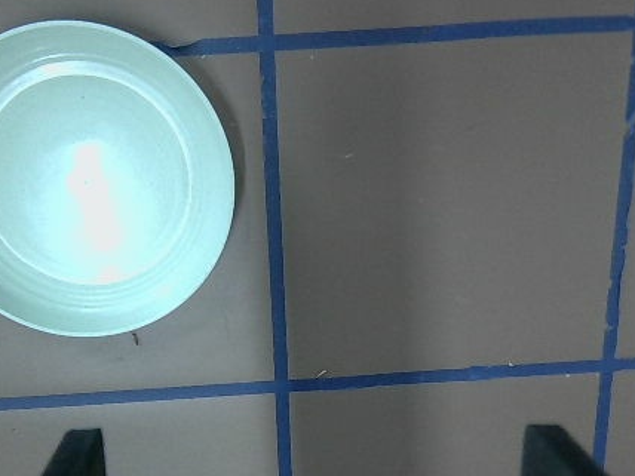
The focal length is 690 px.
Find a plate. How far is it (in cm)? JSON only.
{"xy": [74, 169], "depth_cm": 44.8}
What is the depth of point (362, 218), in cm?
47.0
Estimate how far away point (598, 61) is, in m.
0.445
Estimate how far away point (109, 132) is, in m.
0.442
